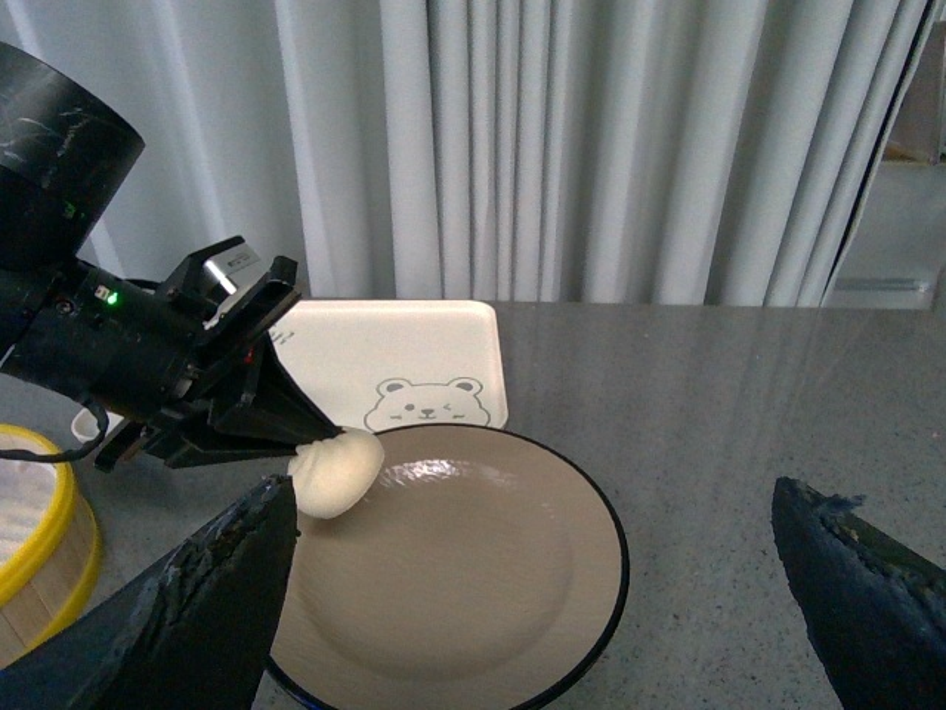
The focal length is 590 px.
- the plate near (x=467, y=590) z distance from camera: 0.354 meters
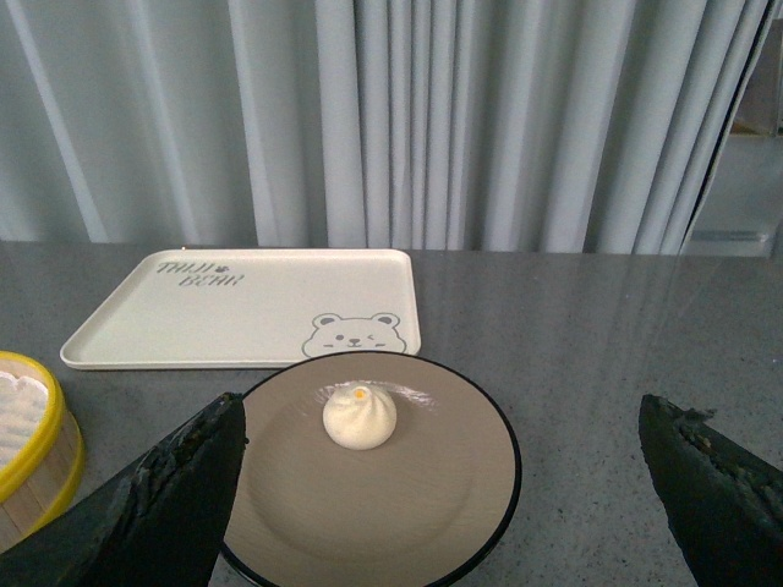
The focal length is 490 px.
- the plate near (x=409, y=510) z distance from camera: 0.338 meters
